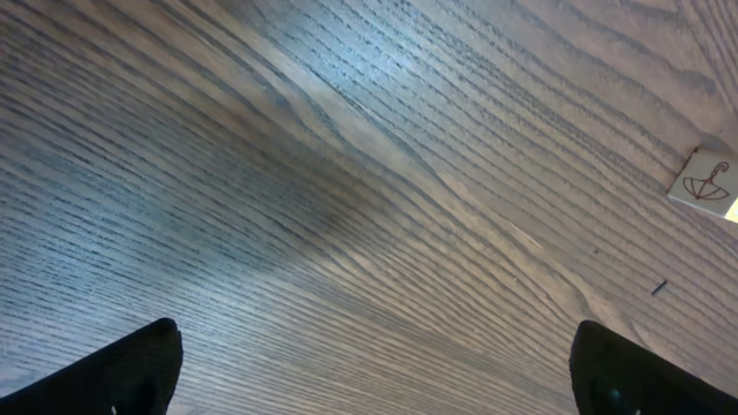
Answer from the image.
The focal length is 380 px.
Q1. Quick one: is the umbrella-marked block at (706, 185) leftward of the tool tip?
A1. No

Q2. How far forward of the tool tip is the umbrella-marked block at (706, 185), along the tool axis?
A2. 114mm

